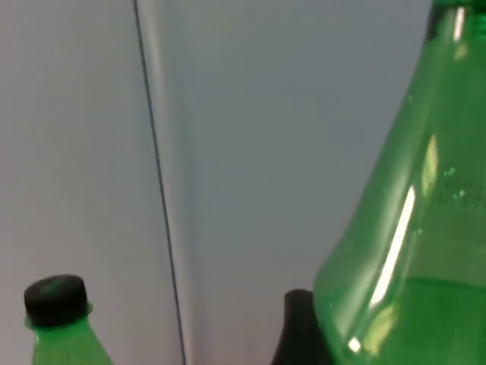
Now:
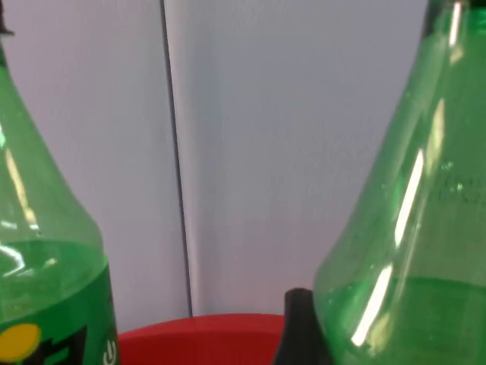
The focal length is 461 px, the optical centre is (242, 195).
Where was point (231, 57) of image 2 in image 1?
[209, 213]
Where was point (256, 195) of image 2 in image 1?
[231, 304]
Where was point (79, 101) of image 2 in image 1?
[99, 239]
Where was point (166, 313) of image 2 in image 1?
out of view
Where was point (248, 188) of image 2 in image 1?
[225, 299]
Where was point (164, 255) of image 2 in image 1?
[164, 346]
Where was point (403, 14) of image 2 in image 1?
[323, 192]
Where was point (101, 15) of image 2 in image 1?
[115, 184]
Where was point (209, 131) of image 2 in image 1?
[195, 260]
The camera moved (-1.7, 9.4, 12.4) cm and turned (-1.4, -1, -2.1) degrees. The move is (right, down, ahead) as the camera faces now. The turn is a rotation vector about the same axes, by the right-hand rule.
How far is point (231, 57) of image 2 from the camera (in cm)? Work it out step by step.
Match in image 1: (209, 213)
Lens distortion: small
With the camera's turn undone = (209, 213) rotated by (1.4, 1, 2.1) degrees = (217, 201)
Disparity in y = 201 - 57 = 144 px
Pixels from centre = 201 - 195 = 6 px
Depth = (focal length · move down - pixels from centre · move ahead) / disparity = (461 · 9.4 - 6 · 12.4) / 144 = (4333.4 - 74.4) / 144 = 4259 / 144 = 29.6 cm
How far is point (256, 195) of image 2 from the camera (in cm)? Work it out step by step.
Match in image 1: (231, 304)
Lens distortion: small
With the camera's turn undone = (231, 304) rotated by (1.4, 1, 2.1) degrees = (235, 292)
Disparity in y = 292 - 195 = 97 px
Pixels from centre = 292 - 195 = 97 px
Depth = (focal length · move down - pixels from centre · move ahead) / disparity = (461 · 9.4 - 97 · 12.4) / 97 = (4333.4 - 1202.8) / 97 = 3130.6 / 97 = 32.3 cm
